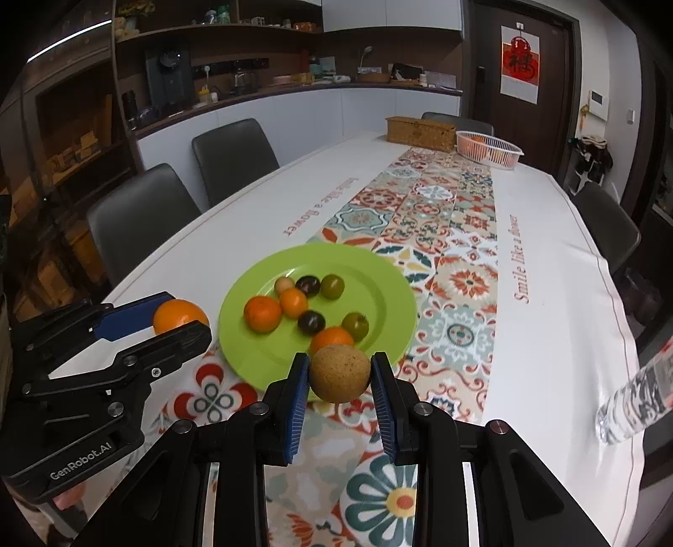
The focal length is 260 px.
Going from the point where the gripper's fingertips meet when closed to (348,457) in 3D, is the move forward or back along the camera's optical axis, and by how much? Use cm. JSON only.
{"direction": "forward", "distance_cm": 5.4}

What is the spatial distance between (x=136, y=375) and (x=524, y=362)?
32.8 cm

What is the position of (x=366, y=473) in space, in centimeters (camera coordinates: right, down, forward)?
(2.1, 14.9, 17.2)

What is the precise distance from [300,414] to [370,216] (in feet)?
1.34

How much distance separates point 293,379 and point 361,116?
2055 millimetres

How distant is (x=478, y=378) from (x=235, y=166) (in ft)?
3.63

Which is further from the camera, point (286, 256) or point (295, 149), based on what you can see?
point (295, 149)

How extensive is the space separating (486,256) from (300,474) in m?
0.38

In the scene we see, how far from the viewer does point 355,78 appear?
1.61m

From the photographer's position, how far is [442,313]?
0.29 metres

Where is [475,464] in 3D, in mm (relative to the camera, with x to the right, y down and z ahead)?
(43, 56, 61)

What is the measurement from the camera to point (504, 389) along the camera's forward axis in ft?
0.69

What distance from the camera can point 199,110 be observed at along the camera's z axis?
765 mm

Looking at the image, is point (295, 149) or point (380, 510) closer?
point (380, 510)

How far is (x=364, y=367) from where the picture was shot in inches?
4.28

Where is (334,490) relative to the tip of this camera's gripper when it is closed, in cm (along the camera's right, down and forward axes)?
(-0.6, 12.4, 3.3)

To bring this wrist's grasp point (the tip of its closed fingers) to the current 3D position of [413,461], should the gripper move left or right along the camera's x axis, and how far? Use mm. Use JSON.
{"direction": "right", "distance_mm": 22}

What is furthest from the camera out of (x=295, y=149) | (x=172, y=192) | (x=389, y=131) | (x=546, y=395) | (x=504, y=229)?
(x=295, y=149)

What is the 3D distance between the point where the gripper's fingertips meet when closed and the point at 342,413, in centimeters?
11.0

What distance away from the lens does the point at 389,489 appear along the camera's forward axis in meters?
0.16

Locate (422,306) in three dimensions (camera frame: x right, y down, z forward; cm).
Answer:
(9.6, 2.0, 29.4)

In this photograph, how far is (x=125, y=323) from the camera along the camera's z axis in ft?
0.38

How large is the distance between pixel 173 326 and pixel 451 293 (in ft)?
0.98

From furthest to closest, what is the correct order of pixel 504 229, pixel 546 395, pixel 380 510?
pixel 504 229 > pixel 546 395 > pixel 380 510

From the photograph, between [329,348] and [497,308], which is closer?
[329,348]

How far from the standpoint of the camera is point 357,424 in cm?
20.4

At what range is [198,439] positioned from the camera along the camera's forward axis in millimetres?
62
